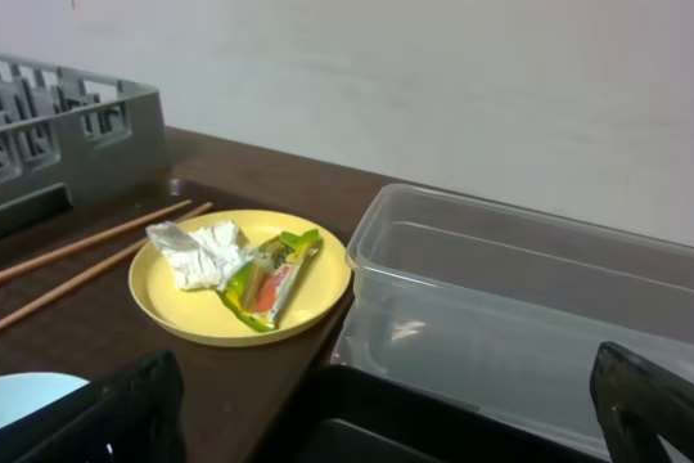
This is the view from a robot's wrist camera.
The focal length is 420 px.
Operator: Is the wooden chopstick at [126, 252] left or right of the gripper, and by how much? Answer in mm.
Robot: 236 millimeters left
Operator: The yellow plate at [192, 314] right of the gripper? True or false?
Robot: false
